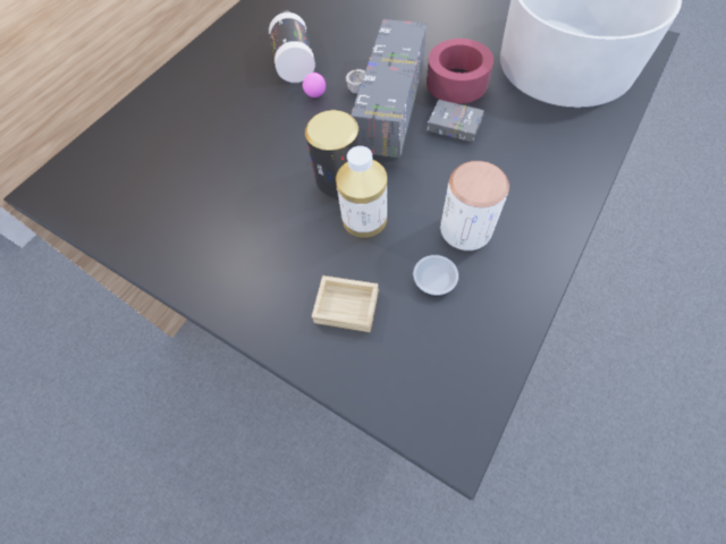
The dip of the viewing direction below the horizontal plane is 62°.
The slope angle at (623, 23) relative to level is 87°.
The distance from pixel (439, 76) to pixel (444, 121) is 8.4 cm.
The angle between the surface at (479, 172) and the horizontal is 0°.
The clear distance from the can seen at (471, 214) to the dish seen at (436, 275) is 2.7 cm.
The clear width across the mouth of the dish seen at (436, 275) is 5.4 cm.
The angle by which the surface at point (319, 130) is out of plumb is 90°.
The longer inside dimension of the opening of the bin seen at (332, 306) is 6.6 cm.
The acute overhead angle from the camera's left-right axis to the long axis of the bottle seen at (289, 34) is 78°.
